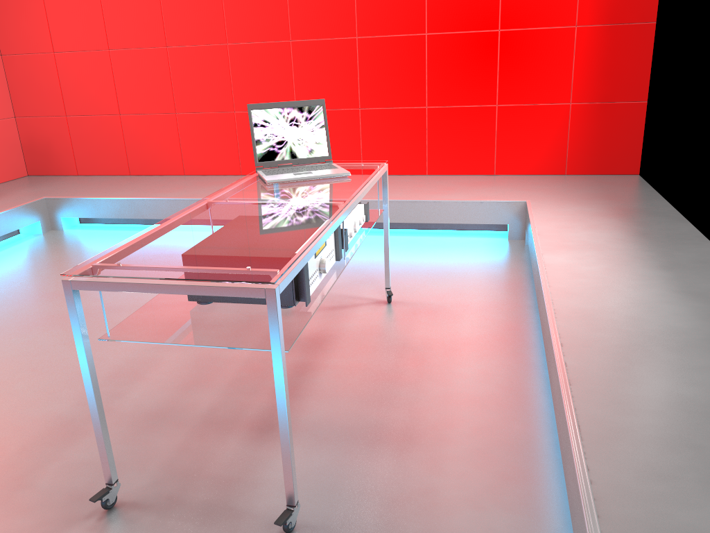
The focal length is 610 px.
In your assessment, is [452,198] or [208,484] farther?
[452,198]

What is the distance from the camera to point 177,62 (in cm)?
477

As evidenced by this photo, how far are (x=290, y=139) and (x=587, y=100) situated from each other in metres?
2.54

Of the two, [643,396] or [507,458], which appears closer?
[643,396]

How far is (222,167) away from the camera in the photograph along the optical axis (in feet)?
16.3

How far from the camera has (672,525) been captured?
123cm

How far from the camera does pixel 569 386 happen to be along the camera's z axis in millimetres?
1728

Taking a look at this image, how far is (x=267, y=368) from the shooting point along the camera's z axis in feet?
7.96

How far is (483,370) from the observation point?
234cm

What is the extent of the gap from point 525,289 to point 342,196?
135 cm

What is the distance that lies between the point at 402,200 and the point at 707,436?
263 cm

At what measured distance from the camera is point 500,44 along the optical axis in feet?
13.9

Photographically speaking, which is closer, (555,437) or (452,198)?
(555,437)

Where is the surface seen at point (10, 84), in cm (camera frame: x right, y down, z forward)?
(-287, -152, 513)

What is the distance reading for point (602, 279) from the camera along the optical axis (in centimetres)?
249

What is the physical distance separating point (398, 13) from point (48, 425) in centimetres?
347

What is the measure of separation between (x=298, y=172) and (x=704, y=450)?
5.58 feet

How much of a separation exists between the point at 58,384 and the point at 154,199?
2157 millimetres

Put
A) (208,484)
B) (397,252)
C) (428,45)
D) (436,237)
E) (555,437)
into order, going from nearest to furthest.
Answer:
(208,484) < (555,437) < (397,252) < (436,237) < (428,45)

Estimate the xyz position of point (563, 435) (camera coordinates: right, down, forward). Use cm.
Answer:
(56, 45, 165)

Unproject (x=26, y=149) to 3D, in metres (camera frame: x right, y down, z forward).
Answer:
(-2.84, -1.01, 5.31)

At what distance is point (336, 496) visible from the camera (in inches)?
67.6

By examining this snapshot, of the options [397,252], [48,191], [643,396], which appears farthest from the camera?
[48,191]
